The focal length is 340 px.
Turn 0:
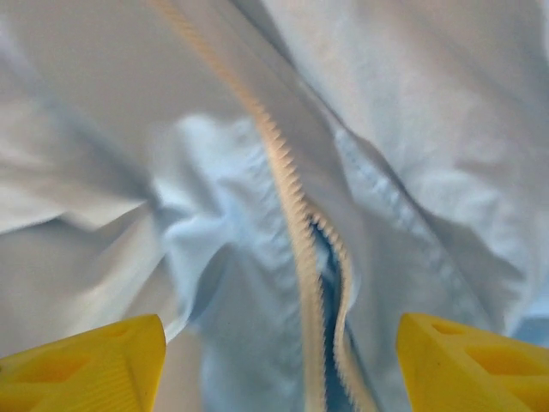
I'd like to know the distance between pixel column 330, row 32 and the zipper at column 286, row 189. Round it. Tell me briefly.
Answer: That's roughly 6 cm.
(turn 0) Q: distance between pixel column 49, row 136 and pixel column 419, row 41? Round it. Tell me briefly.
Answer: roughly 14 cm
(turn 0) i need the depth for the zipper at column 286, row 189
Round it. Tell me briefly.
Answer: Close to 12 cm.
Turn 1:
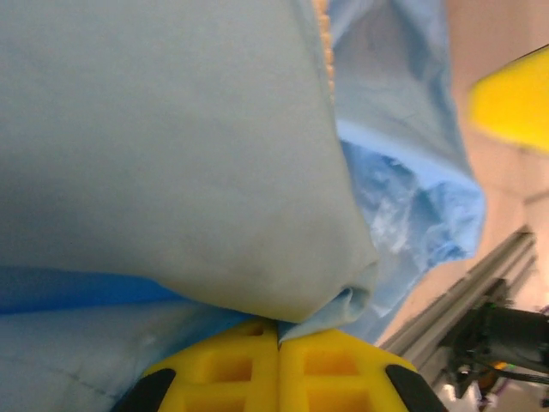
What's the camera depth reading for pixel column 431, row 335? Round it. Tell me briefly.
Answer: About 33 cm.
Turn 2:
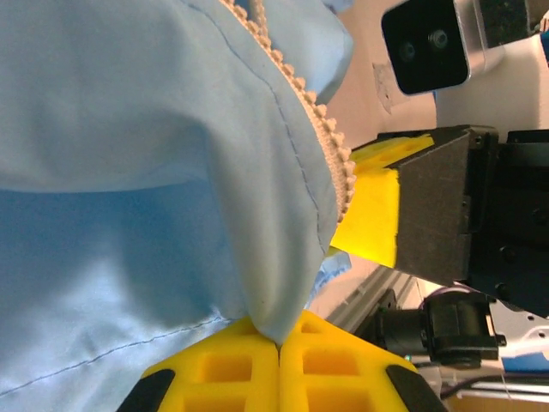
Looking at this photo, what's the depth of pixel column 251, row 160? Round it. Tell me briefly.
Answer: Its depth is about 8 cm.
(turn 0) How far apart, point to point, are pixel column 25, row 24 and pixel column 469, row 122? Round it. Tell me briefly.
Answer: roughly 16 cm
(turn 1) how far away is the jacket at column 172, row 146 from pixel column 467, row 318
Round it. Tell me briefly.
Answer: I'd say 43 cm.
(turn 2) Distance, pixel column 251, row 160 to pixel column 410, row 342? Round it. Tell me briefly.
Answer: Looks like 44 cm.
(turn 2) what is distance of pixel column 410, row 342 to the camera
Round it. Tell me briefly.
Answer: Roughly 44 cm from the viewpoint.
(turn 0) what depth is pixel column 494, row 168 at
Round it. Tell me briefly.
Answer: Close to 13 cm.
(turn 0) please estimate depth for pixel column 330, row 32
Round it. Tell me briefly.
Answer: The depth is 13 cm.
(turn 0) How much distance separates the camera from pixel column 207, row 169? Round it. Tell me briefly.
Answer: 12 cm from the camera.
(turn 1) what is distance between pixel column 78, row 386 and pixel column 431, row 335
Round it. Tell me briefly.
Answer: I'd say 35 cm.
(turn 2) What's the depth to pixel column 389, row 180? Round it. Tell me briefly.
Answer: I'd say 11 cm.
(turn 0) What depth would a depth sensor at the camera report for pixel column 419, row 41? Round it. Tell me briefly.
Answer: Approximately 13 cm.
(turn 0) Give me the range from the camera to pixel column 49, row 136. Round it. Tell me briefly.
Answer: Its depth is about 12 cm.
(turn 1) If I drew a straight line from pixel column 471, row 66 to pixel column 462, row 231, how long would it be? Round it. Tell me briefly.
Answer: I get 26 cm.
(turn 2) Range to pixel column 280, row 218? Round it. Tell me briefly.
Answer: I'd say 9 cm.
